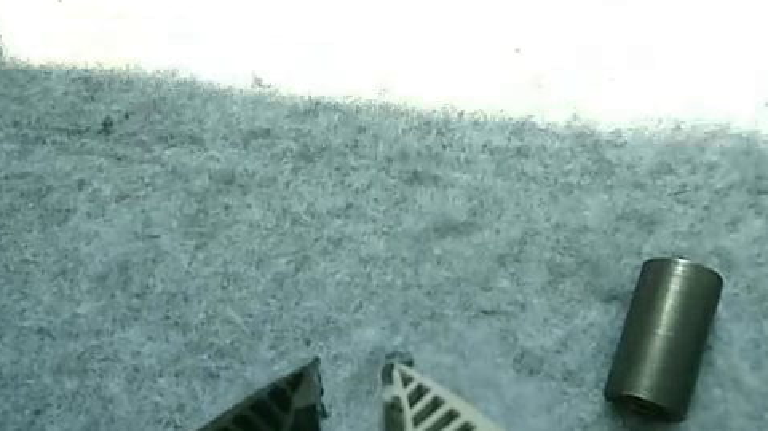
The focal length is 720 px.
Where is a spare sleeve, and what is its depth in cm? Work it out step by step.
Location: (665, 337)
Edge pixels: (642, 414), (686, 259)
Span in pixels = √((686 - 642)² + (414 - 259)²) = 161 px
Real span ≈ 3.7 cm
Depth = focal length · real span / span in pixels = 720 · 3.7 / 161 = 16.5 cm
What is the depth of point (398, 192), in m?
0.19
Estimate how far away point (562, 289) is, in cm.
17.9
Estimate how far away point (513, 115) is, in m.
0.20
